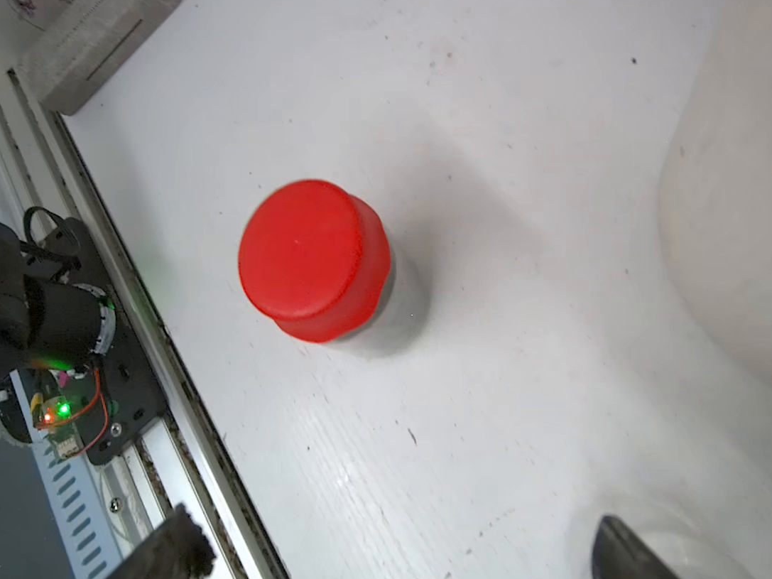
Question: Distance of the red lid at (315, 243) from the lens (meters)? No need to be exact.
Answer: 0.22 meters.

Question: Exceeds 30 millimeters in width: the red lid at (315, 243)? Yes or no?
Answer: Yes.

